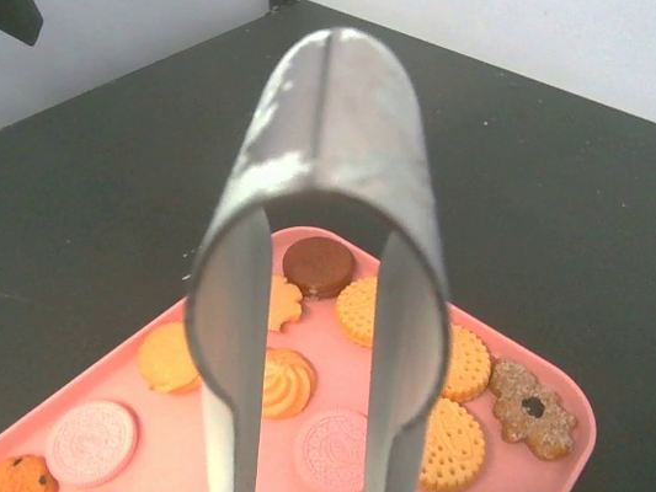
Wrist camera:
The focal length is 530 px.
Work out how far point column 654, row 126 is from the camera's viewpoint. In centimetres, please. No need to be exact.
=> Approx. 48 cm
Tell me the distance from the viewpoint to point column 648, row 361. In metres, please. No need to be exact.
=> Approx. 0.31 m
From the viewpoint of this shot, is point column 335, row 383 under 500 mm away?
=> Yes
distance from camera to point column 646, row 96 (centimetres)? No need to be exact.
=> Approx. 50 cm
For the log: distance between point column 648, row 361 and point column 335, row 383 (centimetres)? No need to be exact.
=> Approx. 18 cm
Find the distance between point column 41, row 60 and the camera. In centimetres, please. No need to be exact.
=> Approx. 52 cm
